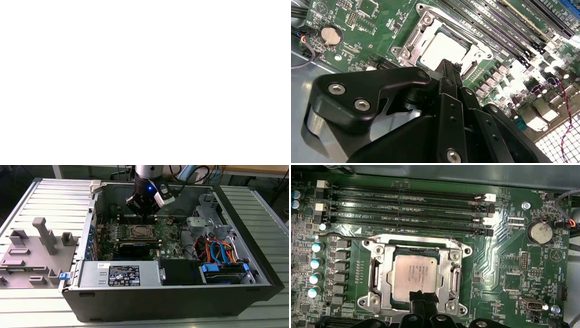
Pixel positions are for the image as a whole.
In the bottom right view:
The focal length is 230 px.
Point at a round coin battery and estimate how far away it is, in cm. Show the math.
Pixel: (540, 231)
Edges: (526, 232), (553, 232)
Size in pixels = 553 - 526 = 27 px
True size ≈ 2.3 cm
Depth = focal length · true size / size in pixels = 230 · 2.3 / 27 = 19.6 cm
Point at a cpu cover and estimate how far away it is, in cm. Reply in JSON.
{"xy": [414, 243], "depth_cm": 21.3}
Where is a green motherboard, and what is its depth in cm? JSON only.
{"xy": [514, 262], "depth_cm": 21.5}
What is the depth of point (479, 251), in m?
0.21
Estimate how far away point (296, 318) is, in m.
0.21
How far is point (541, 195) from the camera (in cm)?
21.6
